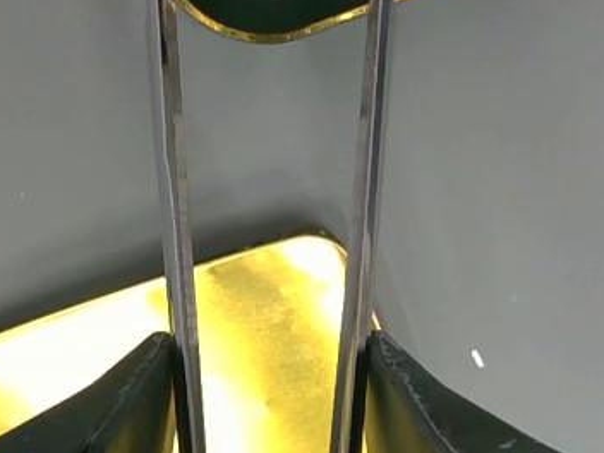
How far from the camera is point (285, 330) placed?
240 mm

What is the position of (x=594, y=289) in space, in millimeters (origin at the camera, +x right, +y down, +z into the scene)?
(103, 22, 241)

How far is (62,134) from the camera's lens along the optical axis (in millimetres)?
212

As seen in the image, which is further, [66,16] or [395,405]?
[66,16]

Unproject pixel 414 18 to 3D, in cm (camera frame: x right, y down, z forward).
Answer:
(3.3, -6.2, 20.5)

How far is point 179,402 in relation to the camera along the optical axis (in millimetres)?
134

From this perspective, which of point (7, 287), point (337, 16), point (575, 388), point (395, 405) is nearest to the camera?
point (395, 405)

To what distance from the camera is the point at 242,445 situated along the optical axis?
0.850 ft

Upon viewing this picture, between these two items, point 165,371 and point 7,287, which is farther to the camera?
point 7,287

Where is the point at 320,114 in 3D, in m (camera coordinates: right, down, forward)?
(0.005, -0.035, 0.214)

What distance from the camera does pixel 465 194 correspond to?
0.226m

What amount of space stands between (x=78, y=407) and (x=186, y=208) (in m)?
0.131

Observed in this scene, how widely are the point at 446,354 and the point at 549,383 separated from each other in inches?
1.68

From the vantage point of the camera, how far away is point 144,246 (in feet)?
0.746

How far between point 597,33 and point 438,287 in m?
0.094

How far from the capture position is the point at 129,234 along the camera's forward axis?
226 mm

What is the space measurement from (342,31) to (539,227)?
0.094m

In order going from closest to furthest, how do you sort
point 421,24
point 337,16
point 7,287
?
point 337,16 → point 421,24 → point 7,287

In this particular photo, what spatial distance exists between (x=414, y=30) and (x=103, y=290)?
0.441ft

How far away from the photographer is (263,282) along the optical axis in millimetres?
233

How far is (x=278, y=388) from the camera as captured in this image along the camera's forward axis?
0.249 m

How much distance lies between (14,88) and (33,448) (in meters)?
0.156
